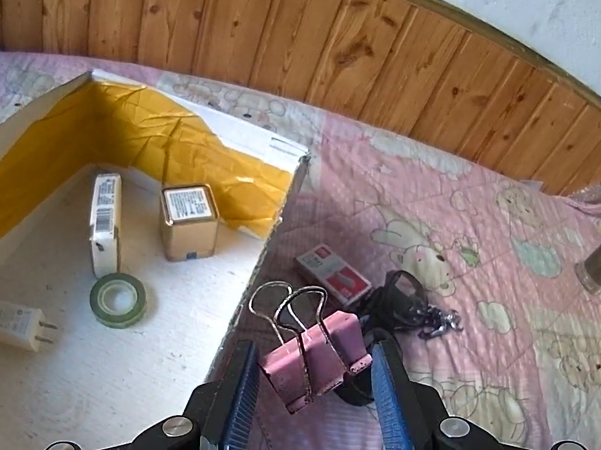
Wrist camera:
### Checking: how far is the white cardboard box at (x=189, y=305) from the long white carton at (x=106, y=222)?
Somewhere around 9.9 cm.

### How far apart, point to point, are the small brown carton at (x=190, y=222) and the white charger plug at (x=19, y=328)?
About 16.6 cm apart.

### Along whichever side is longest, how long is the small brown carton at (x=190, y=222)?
Best guess, 6.5 cm.

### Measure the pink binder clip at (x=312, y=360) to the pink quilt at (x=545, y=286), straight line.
The distance is about 50.5 cm.

